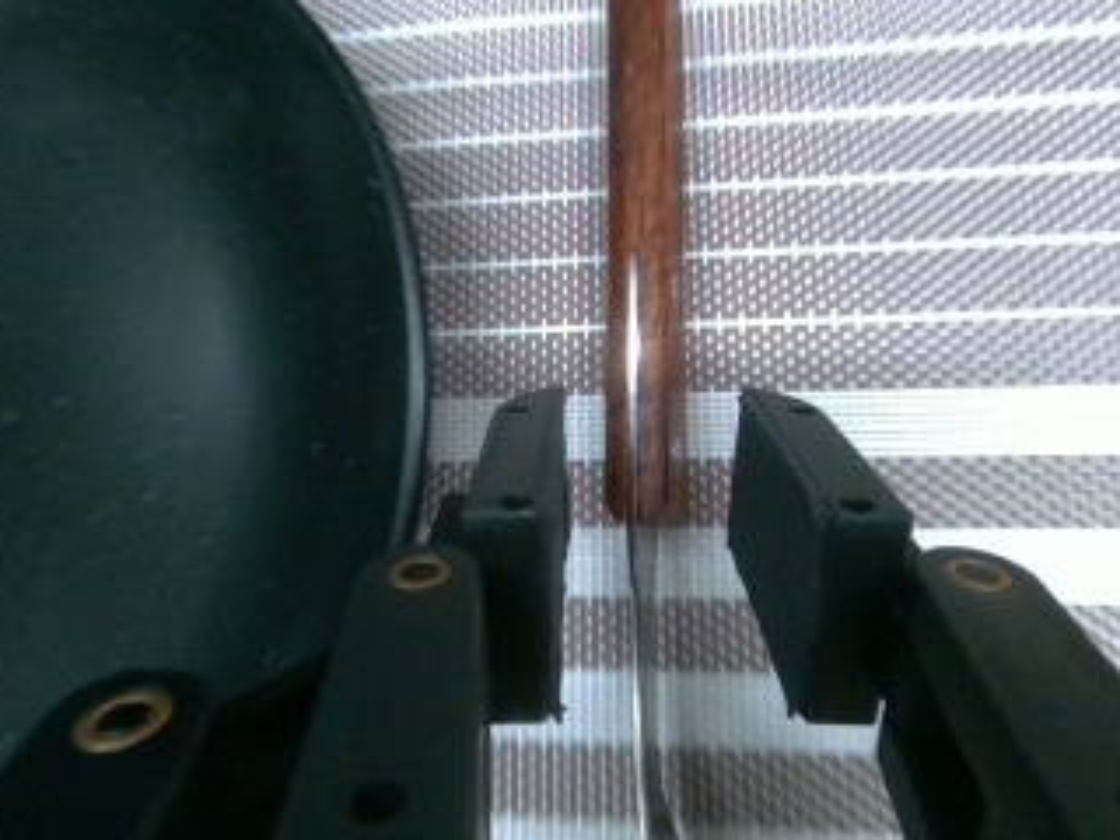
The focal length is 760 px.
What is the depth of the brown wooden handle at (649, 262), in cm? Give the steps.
True size ≈ 1.2 cm
Edge pixels: (610, 262), (680, 262)
Size in the image = 680 − 610 = 70 px
Depth = focal length × true size ÷ size in the image = 760 × 1.2 ÷ 70 = 13.0 cm
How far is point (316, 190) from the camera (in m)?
0.124
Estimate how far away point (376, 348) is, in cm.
11.3
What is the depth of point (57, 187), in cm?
14.3
